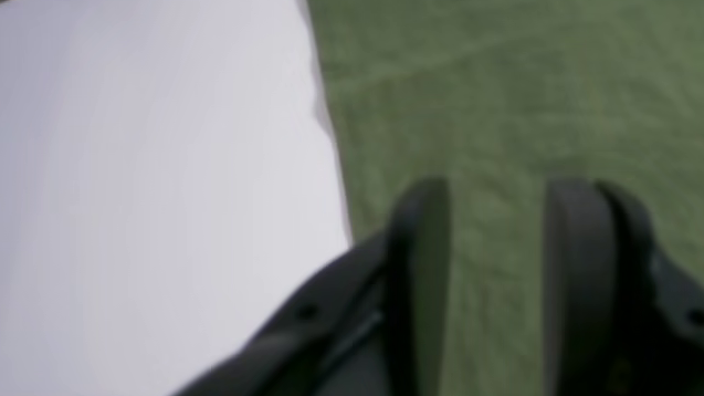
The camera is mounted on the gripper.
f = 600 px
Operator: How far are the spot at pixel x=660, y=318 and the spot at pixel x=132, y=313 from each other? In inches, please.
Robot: Best guess: 12.1 inches.
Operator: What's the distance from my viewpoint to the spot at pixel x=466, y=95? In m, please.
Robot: Its depth is about 0.320 meters.
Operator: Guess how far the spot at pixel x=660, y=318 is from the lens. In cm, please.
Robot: Around 7.5 centimeters.
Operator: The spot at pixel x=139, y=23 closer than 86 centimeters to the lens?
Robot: yes
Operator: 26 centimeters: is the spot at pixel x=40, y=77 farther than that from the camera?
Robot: yes
